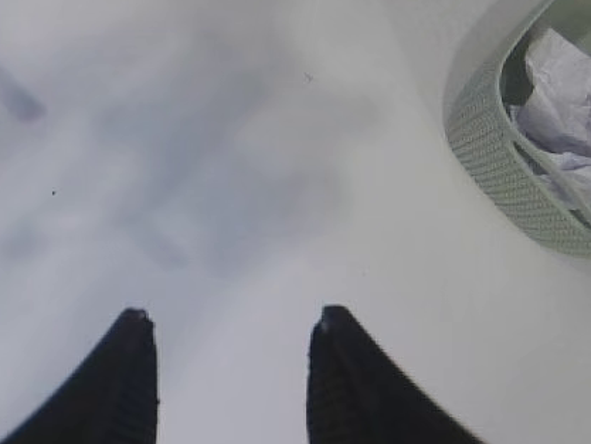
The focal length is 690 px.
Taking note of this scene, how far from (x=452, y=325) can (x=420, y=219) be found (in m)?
0.071

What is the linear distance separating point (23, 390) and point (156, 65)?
8.36 inches

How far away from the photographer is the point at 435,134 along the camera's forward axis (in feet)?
1.575

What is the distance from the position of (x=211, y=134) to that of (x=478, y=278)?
198 millimetres

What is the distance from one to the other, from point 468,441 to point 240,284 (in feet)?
1.164

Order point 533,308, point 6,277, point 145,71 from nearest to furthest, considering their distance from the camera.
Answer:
point 6,277, point 145,71, point 533,308

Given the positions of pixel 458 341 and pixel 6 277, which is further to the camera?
pixel 458 341

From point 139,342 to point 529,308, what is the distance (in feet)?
1.365

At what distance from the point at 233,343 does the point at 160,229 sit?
0.083 meters

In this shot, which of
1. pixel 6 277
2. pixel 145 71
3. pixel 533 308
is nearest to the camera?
pixel 6 277

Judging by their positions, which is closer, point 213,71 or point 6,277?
point 6,277

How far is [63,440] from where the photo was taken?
0.254ft

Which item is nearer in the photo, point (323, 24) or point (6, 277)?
point (6, 277)

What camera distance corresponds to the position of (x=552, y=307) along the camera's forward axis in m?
0.481

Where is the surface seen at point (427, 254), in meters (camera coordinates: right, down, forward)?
(0.085, 0.021, 0.465)

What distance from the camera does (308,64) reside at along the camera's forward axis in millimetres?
465

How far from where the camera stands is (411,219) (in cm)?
46.6

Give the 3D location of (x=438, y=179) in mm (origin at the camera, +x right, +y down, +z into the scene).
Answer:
(95, -29, 475)

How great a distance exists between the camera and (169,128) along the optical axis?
435 millimetres

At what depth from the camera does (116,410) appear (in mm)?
85

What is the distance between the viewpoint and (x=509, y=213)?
1.541 feet

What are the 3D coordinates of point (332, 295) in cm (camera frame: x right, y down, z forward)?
(2.3, 4.6, 44.6)

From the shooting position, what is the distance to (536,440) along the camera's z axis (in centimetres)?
46.4
